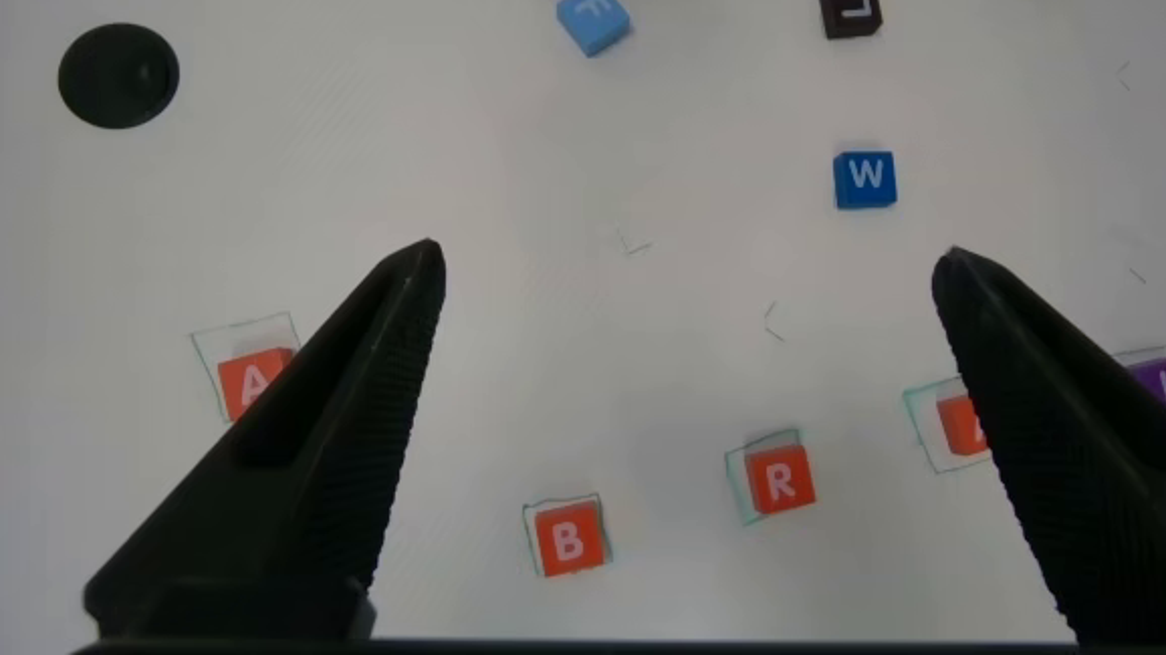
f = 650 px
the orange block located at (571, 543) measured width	30 mm
